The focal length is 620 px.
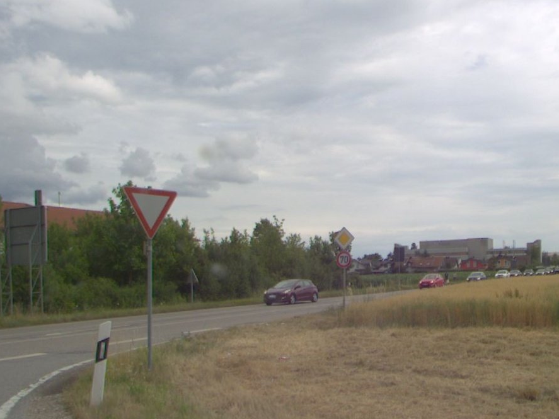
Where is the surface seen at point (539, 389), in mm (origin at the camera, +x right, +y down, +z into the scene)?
(3396, 2249, 7574)

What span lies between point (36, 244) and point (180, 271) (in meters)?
18.7

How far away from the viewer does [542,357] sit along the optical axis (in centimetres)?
1047

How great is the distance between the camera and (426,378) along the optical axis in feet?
29.4

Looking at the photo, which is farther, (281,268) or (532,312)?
(281,268)

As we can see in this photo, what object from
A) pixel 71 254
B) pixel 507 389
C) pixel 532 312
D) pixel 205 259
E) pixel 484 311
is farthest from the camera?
pixel 205 259

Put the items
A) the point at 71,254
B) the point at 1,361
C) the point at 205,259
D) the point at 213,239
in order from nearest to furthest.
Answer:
1. the point at 1,361
2. the point at 71,254
3. the point at 205,259
4. the point at 213,239

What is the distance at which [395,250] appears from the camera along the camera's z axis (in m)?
65.6

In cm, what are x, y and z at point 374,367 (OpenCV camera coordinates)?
(157, 250, 993)

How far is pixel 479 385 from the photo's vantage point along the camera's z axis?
8337mm

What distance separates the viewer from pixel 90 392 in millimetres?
7870

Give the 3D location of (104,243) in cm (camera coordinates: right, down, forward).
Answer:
(-1233, 245, 4641)

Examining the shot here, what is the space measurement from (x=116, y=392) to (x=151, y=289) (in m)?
36.3

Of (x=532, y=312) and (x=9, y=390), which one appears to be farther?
(x=532, y=312)

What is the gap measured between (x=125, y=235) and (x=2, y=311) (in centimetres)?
1515

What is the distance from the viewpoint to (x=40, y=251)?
2817 cm

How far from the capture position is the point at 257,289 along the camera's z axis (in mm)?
53505

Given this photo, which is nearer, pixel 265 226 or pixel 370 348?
pixel 370 348

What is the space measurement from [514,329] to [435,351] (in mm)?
4409

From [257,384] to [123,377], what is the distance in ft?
6.17

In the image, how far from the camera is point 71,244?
136 feet

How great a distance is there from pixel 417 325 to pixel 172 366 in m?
8.86

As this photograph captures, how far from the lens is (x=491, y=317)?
16204 millimetres
